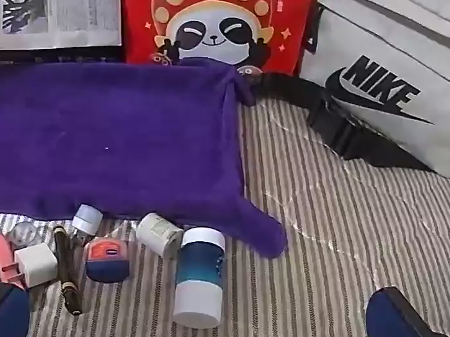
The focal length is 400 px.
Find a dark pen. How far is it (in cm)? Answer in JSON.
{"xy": [67, 271], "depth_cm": 30.4}
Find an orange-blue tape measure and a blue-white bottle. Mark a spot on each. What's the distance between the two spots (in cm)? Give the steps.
Orange-blue tape measure: at (108, 259), depth: about 31.1 cm
Blue-white bottle: at (199, 274), depth: about 29.1 cm
Gap across the image: about 7.4 cm
Depth gap = 31.1 - 29.1 = 2.0 cm
Distance = sqrt(gap across the image^2 + depth gap^2) = sqrt(7.4^2 + 2.0^2) = 7.7 cm
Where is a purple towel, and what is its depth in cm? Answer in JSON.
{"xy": [87, 143], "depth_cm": 42.3}
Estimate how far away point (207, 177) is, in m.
0.395
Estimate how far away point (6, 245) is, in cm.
31.4
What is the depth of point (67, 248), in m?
0.322
